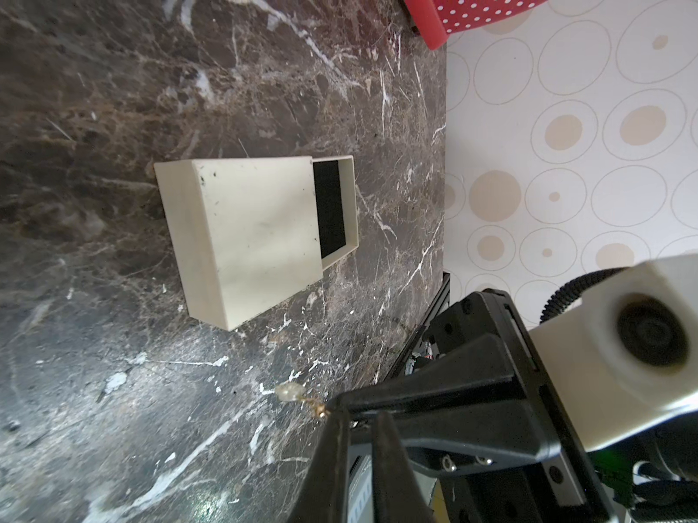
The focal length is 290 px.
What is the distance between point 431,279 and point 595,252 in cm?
33.5

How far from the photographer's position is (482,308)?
14.9 centimetres

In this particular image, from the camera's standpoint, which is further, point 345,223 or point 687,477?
point 345,223

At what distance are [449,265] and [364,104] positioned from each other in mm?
527

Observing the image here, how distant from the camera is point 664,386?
8.3 centimetres

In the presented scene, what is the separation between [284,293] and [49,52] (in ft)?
0.444

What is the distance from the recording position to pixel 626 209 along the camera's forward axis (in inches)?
20.85

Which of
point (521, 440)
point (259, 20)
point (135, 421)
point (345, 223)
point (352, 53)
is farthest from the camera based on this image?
point (352, 53)

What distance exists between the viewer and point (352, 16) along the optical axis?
27.9cm

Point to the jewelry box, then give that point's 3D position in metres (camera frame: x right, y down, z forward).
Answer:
(251, 235), at (-0.051, -0.013, 0.155)

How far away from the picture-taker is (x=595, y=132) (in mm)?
518

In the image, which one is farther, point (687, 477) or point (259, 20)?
point (259, 20)

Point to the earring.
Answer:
[291,392]

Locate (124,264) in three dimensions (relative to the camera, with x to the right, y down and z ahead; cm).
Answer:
(-10.5, 0.1, 14.1)

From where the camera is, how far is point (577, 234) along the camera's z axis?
58.2 centimetres

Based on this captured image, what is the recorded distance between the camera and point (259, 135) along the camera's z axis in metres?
0.199

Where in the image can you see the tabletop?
(79, 406)

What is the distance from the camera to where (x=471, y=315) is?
154 millimetres

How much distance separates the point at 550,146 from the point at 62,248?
703mm

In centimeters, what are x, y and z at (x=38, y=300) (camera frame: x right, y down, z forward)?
(-12.1, 1.4, 11.7)
